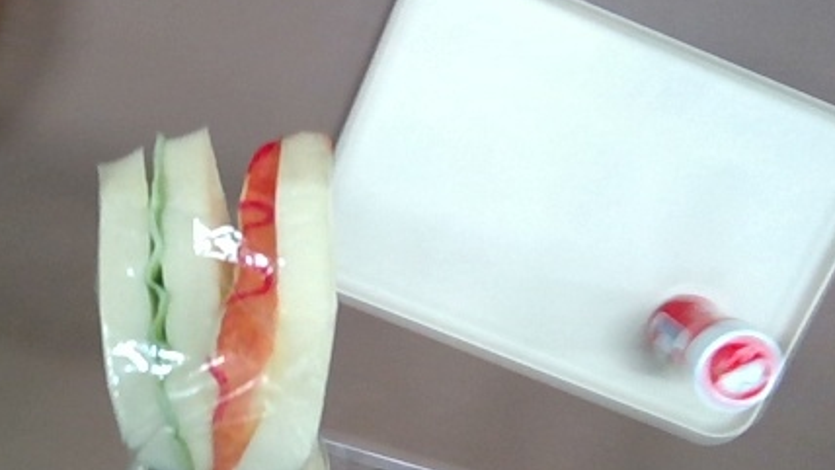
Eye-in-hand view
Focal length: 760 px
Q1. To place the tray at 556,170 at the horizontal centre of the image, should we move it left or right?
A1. Left

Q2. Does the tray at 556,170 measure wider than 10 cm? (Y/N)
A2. Y

